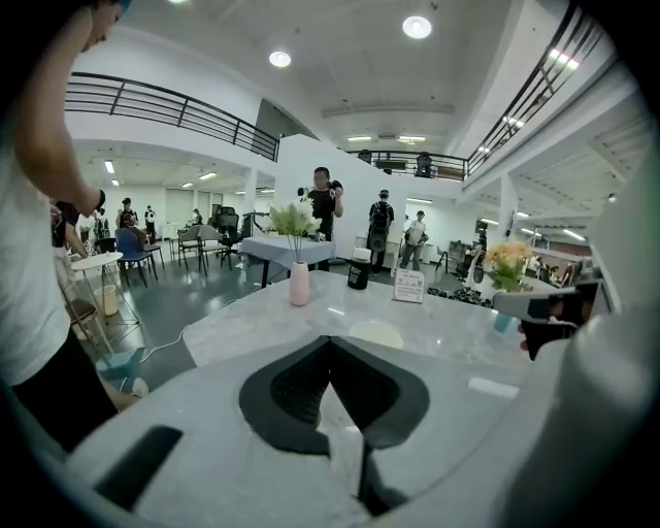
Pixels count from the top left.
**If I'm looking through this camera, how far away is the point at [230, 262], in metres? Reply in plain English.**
Along the camera's viewing axis, the point at [230, 262] is 2.80 meters out.

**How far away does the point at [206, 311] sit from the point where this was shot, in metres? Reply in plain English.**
Relative to the camera, the point at [206, 311] sits at a depth of 1.37 meters.

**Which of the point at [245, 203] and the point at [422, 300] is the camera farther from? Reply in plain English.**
For the point at [245, 203] versus the point at [422, 300], the deeper object is the point at [245, 203].

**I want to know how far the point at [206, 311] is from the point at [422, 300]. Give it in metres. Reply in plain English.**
A straight line from the point at [206, 311] to the point at [422, 300] would be 1.92 meters long.

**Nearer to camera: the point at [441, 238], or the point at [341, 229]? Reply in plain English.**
Comparing the point at [441, 238] and the point at [341, 229], the smaller distance from the camera belongs to the point at [341, 229].

